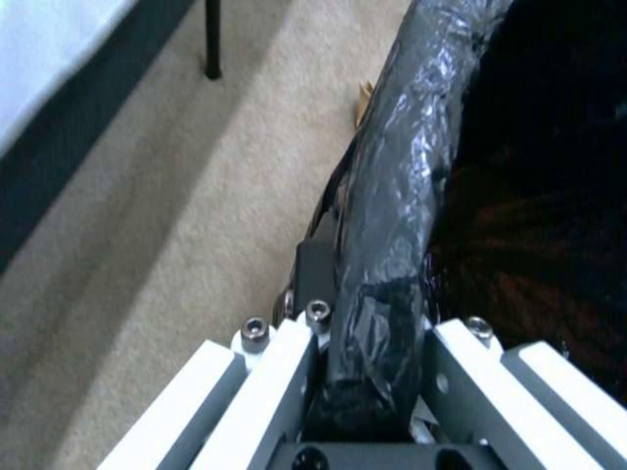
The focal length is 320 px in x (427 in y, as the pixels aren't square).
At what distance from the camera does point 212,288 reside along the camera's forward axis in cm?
45.3

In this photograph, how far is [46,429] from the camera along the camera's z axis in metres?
0.35

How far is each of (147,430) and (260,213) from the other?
0.45 meters

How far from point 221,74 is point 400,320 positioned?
1.926 ft

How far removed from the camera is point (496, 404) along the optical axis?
0.06 metres

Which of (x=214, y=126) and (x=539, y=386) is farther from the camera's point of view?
(x=214, y=126)

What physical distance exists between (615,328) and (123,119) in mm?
598

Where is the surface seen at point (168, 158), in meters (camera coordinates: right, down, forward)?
(-0.226, -0.089, 0.499)

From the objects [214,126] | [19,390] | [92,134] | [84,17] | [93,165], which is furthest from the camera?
[214,126]

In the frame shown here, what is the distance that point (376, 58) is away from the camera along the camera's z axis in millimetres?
714

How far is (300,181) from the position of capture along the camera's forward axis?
55.2 cm

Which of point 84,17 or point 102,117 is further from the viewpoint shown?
point 102,117

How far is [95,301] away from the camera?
1.338 feet

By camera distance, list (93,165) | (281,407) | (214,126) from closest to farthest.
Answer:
(281,407) → (93,165) → (214,126)

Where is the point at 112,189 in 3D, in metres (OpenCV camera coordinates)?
(-0.289, -0.048, 0.459)

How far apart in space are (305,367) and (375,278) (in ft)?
0.08

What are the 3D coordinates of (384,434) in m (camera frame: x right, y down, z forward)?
(0.018, 0.036, 0.077)

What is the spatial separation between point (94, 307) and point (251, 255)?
0.21m

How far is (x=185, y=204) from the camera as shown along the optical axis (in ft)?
1.58

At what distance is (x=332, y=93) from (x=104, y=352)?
504mm

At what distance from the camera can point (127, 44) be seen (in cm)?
27.7

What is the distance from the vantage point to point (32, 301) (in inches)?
15.28

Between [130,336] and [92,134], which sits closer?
[92,134]
